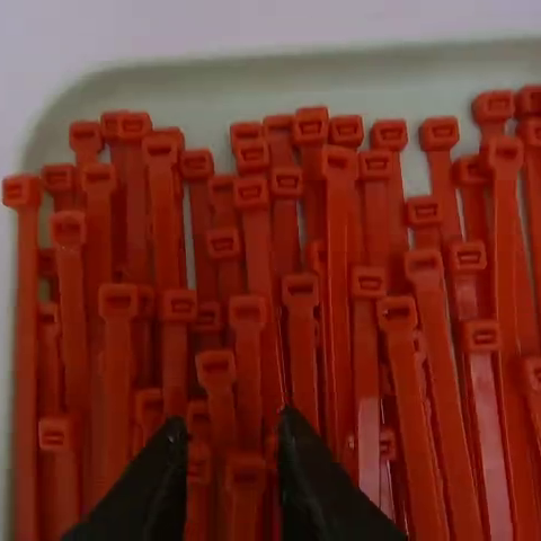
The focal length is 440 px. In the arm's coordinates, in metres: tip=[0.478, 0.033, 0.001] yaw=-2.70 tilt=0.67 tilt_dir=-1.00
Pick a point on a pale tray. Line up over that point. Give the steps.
Pale tray: pixel (200, 85)
Where the gripper would land: (239, 427)
Offset right in the picture ~ -0.011 m
Offset up in the picture ~ 0.096 m
Picture right, in the arm's axes = (cos(yaw), sin(yaw)) = (cos(-2.70), sin(-2.70)) = (-0.904, -0.427)
Picture up, in the arm's axes = (-sin(yaw), cos(yaw)) = (0.427, -0.904)
Move = offset right * picture right + offset up * picture up = -0.011 * (-0.904, -0.427) + 0.096 * (0.427, -0.904) = (0.051, -0.082) m
Target = tip + move = (0.478, 0.033) + (0.051, -0.082) = (0.529, -0.049) m
Distance to move = sqrt(0.051**2 + (-0.082)**2) = 0.097 m
Lined up already (within 0.02 m)? 0.097 >= 0.02, so no
